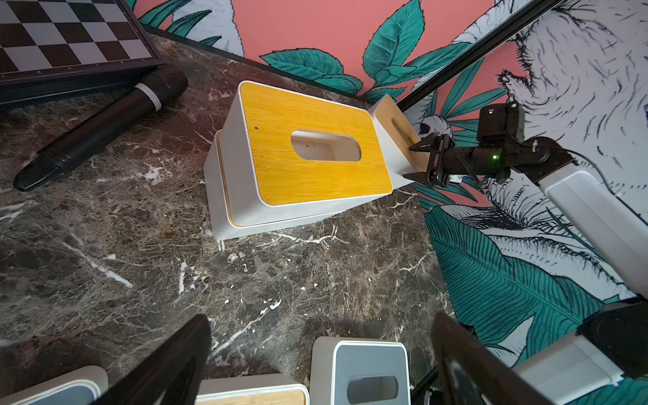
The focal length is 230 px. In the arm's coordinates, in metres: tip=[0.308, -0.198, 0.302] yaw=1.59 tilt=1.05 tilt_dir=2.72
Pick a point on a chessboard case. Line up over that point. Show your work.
Chessboard case: at (75, 47)
Spot straight below the gripper: (191, 315)
Offset right in the picture ≈ -0.201 m
Offset up in the picture ≈ 0.289 m
Picture right, in the arm's axes = (cos(yaw), sin(yaw)) = (cos(1.59), sin(1.59)) = (-0.019, 1.000)
Picture up, in the arm's axes = (-sin(yaw), cos(yaw)) = (-1.000, -0.019)
Move = offset right × picture right + offset up × picture up = -0.201 × (-0.019, 1.000) + 0.289 × (-1.000, -0.019) = (-0.285, -0.206) m
Goal = tip + move = (0.308, -0.198) + (-0.285, -0.206) = (0.023, -0.404) m
Length of the move = √((-0.285)² + (-0.206)²) = 0.352 m
Lined up already (within 0.02 m)? 0.352 ≥ 0.02, so no
